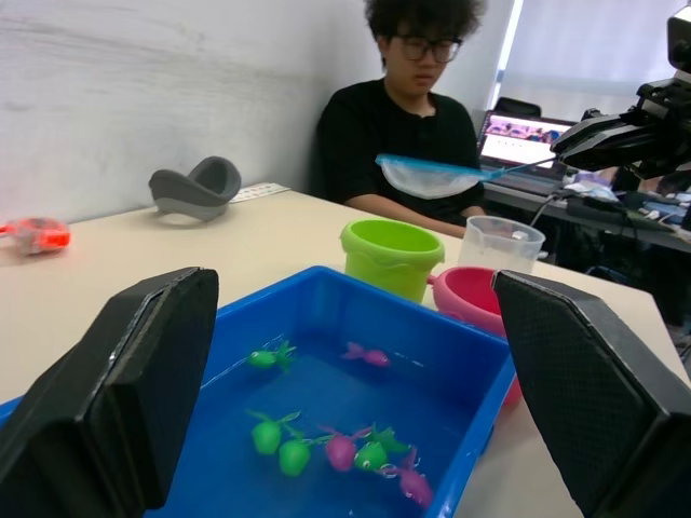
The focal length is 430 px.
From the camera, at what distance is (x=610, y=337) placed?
67 mm

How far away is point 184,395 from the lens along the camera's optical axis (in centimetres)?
7.7

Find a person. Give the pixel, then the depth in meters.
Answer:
(416, 109), 1.083 meters

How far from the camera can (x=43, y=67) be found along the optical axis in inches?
21.61

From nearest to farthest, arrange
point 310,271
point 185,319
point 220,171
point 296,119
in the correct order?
1. point 185,319
2. point 310,271
3. point 220,171
4. point 296,119

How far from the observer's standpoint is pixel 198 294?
0.286 feet

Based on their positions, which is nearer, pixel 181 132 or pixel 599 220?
pixel 181 132

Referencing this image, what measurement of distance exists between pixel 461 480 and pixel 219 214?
0.630m

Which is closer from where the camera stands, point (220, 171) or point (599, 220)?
point (220, 171)

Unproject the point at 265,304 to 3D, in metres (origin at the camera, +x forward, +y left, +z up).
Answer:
(0.348, 0.061, -0.041)

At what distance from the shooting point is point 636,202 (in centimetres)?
129.2

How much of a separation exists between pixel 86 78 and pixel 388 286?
519 mm

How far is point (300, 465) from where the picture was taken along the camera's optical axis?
10.38 inches

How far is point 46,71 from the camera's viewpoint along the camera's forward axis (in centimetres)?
55.2

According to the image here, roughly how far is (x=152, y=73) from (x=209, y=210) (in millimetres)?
240

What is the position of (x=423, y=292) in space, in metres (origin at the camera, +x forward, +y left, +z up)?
(0.478, -0.096, -0.044)

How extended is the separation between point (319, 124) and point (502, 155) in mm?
758

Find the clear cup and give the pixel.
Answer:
[501,243]

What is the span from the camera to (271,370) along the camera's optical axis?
1.172 ft
